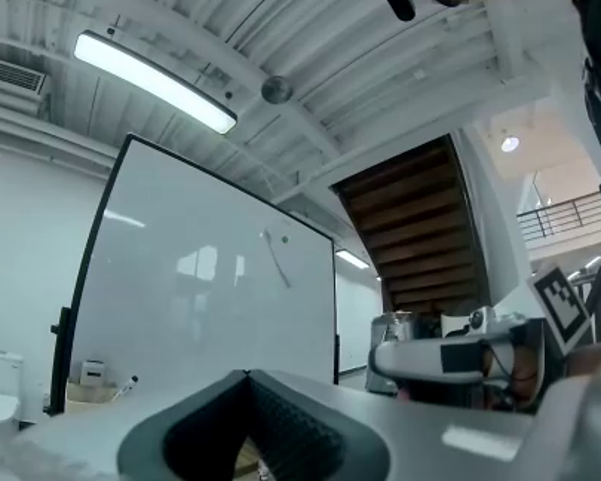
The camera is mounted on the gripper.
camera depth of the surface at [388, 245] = 3.09 m.
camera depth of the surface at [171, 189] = 0.65 m.
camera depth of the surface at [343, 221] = 3.30 m.
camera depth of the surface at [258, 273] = 0.87 m.
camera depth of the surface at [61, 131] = 1.09 m.
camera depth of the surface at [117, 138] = 1.70 m.
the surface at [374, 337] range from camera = 2.41 m.
